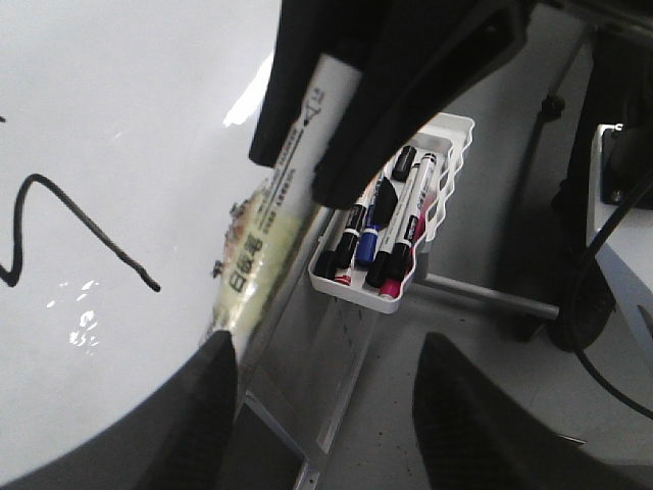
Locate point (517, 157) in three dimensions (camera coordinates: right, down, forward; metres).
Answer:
(0.539, -0.189, 1.431)

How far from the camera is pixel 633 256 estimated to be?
387 millimetres

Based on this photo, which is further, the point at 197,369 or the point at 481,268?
the point at 481,268

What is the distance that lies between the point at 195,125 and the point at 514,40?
18.3cm

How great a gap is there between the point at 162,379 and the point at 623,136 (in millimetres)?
374

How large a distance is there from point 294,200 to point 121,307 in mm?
131

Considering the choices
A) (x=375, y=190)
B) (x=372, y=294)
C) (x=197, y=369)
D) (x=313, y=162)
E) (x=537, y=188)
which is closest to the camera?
(x=197, y=369)

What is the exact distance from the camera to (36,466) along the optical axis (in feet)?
0.652

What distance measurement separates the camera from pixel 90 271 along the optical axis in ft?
0.745

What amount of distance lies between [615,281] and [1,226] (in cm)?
41.9

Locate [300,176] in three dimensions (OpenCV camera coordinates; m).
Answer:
(-0.007, -0.013, 0.138)

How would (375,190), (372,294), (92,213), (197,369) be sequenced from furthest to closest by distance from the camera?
(375,190)
(372,294)
(92,213)
(197,369)

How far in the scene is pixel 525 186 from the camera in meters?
1.375

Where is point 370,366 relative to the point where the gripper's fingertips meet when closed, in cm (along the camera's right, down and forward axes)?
(10.3, 30.1, 106.8)

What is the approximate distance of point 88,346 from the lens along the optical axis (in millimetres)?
219

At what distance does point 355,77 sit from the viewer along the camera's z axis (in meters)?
0.130

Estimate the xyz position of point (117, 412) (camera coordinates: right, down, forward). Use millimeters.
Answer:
(-91, 81, 220)

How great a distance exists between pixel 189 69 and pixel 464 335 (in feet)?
3.515

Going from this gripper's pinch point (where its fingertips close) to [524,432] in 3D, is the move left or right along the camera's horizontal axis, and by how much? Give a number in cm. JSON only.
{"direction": "right", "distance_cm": 3.0}

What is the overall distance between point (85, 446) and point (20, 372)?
16.4cm

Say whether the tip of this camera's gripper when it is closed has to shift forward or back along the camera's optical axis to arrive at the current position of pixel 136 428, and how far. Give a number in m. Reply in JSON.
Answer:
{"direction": "back", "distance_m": 0.043}

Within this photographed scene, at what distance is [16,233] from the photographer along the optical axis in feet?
0.702

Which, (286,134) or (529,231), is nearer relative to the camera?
(286,134)

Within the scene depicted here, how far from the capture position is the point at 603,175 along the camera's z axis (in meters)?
0.431

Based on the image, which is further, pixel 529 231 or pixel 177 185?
pixel 529 231

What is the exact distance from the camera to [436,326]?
1226 mm

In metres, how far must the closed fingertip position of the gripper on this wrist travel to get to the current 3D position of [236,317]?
0.045
